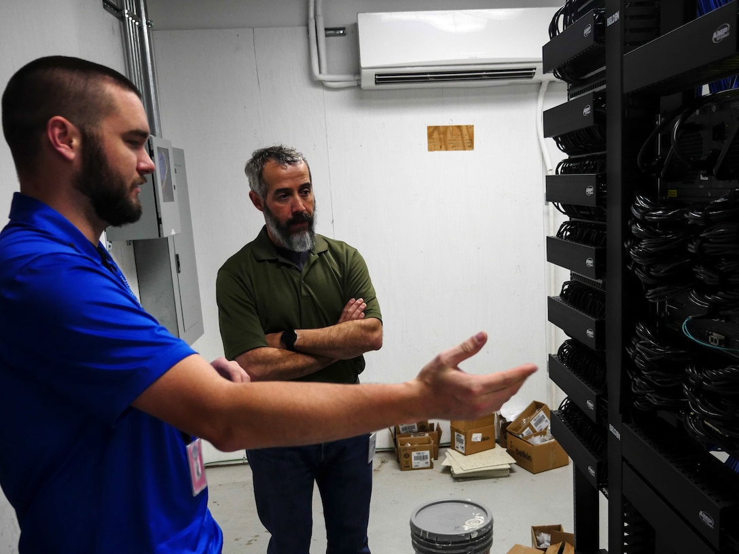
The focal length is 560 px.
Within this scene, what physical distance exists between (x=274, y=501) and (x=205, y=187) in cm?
231

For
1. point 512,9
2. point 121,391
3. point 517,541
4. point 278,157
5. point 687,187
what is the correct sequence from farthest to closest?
point 512,9 > point 517,541 > point 278,157 > point 687,187 > point 121,391

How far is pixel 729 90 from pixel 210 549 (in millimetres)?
1405

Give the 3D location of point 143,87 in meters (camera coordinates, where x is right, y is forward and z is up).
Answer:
(-1.34, 3.32, 1.12)

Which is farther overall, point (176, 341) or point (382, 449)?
point (382, 449)

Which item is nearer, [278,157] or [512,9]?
[278,157]

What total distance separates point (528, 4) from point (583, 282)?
2533 mm

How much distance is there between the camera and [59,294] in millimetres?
797

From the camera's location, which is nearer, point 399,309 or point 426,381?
point 426,381

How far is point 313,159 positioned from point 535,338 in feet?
6.43

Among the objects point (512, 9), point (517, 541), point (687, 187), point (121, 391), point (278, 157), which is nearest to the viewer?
point (121, 391)

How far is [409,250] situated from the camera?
3814 mm

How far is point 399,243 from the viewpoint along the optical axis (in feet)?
12.5

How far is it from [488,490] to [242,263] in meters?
2.12

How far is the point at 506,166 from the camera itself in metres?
3.76

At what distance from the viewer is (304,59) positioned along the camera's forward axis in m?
3.58

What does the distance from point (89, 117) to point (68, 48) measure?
198cm

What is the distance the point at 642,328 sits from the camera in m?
1.38

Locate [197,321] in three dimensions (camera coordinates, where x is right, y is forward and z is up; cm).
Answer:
(-105, 341, -27)

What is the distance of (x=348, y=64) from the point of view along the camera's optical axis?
3596 millimetres

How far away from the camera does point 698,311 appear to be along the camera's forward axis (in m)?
1.22

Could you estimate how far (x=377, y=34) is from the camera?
11.2 ft

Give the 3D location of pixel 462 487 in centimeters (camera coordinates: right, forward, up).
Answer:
(55, 331, -124)
